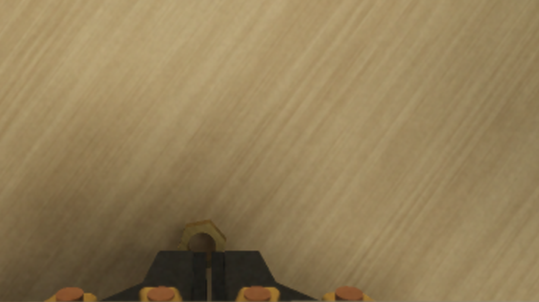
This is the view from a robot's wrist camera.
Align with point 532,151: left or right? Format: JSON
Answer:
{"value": "right"}
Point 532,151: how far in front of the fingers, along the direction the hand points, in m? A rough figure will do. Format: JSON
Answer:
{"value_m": 0.02}
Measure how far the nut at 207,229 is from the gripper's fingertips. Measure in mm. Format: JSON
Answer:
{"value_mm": 15}
